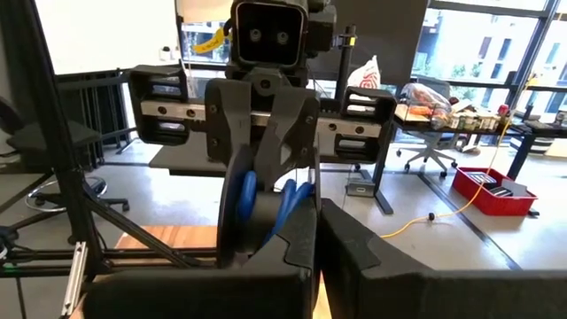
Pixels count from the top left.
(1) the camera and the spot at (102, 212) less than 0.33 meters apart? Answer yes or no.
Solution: No.
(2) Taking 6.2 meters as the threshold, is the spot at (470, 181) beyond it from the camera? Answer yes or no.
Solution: No.
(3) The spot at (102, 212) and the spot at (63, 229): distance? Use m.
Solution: They're about 1.703 meters apart.
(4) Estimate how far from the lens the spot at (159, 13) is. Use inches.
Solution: The depth is 106.1 inches.
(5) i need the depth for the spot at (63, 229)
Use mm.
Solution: 1905 millimeters, roughly.
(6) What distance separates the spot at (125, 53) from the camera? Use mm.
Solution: About 2547 millimeters.
